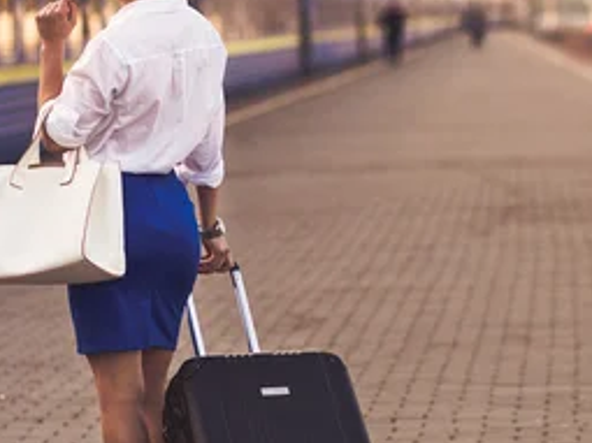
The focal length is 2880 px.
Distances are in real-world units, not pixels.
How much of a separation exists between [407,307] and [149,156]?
26.6ft

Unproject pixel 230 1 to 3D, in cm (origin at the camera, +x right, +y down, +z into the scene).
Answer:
(-117, -398, 5199)

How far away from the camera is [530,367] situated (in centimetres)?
1235

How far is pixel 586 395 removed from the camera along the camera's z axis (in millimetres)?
11401

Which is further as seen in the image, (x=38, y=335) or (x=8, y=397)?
(x=38, y=335)

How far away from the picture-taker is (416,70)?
74103 millimetres

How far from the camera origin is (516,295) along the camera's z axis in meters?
15.6

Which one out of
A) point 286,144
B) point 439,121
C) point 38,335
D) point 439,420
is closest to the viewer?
point 439,420

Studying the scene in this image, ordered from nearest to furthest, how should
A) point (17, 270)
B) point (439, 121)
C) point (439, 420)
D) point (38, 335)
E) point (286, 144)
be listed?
point (17, 270) < point (439, 420) < point (38, 335) < point (286, 144) < point (439, 121)

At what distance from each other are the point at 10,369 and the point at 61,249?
19.4 feet

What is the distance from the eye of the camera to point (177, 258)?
6.95m

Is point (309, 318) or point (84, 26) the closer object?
point (309, 318)

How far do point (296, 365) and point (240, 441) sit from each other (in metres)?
0.28

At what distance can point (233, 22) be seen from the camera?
51928mm

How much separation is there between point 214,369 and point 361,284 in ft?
30.9

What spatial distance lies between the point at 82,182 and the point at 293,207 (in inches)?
642

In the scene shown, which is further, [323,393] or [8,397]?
[8,397]

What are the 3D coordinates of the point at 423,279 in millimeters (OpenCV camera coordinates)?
(734, 334, 16533)

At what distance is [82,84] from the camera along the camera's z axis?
22.3 ft

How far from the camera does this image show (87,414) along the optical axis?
11035 mm

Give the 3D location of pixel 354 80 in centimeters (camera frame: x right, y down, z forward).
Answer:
(130, -316, 6424)

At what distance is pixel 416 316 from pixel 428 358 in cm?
181

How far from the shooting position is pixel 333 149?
32.4 m
